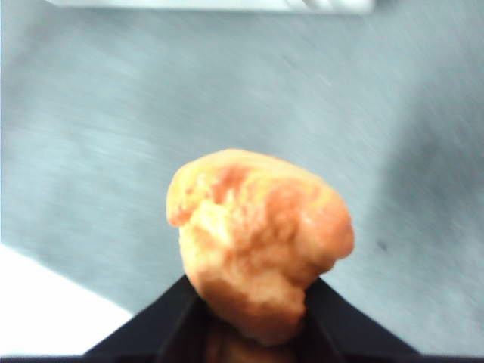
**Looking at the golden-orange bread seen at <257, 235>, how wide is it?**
Best guess: 4.5cm.

